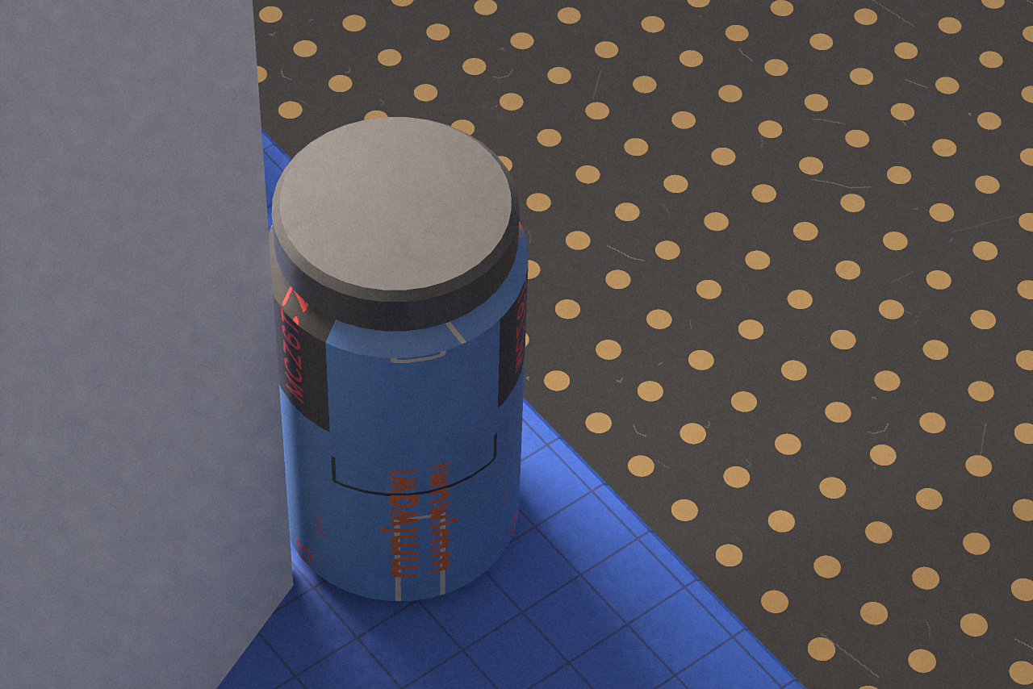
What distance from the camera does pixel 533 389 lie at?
1870mm

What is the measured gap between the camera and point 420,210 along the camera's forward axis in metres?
0.697

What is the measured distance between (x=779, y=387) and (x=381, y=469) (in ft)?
3.820

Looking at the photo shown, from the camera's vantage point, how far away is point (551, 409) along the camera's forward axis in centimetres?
185.9

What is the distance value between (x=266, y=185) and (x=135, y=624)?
0.712 feet

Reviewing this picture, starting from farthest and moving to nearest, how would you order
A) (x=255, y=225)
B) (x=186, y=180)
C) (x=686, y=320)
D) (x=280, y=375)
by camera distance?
(x=686, y=320), (x=280, y=375), (x=255, y=225), (x=186, y=180)

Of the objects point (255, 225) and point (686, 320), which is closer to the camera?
point (255, 225)

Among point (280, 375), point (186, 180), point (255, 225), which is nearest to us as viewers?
point (186, 180)

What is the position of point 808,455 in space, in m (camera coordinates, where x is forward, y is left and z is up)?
(1.840, -0.188, -0.071)

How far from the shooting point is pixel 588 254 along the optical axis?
194.4cm

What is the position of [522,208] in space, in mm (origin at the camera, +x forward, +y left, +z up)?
(1968, -4, 94)

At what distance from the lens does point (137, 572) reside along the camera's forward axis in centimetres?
68.3

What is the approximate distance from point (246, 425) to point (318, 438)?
2.8 cm

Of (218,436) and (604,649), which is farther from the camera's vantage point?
(604,649)

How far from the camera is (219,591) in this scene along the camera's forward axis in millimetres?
737

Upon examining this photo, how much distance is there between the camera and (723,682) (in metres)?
0.768

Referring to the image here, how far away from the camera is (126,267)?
0.610 m

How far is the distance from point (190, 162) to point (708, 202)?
4.512 ft

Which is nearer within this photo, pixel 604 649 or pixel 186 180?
pixel 186 180

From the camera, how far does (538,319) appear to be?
1907 mm

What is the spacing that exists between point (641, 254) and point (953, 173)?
0.234 m

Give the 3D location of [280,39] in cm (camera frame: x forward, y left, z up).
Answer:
(206.6, 17.0, 22.0)
